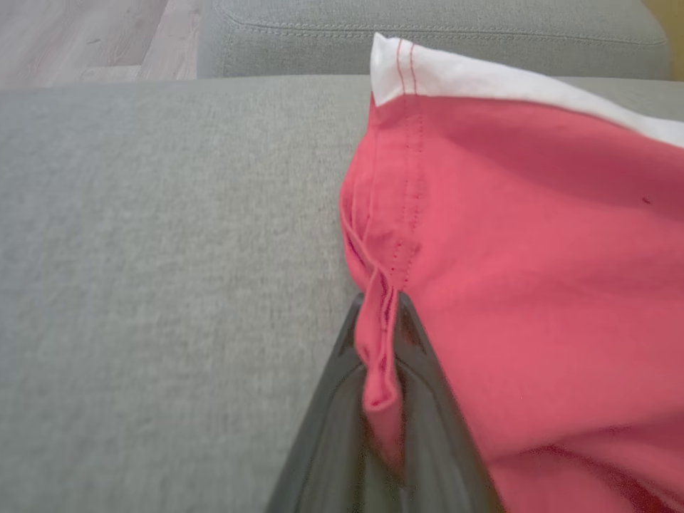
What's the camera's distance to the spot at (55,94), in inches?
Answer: approx. 7.4 inches
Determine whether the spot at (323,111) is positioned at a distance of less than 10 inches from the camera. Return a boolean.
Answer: true
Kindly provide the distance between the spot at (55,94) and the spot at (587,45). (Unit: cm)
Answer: approx. 45.7 centimeters
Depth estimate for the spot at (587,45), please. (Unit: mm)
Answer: approx. 345 millimeters
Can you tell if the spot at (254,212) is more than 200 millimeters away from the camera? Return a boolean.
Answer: false
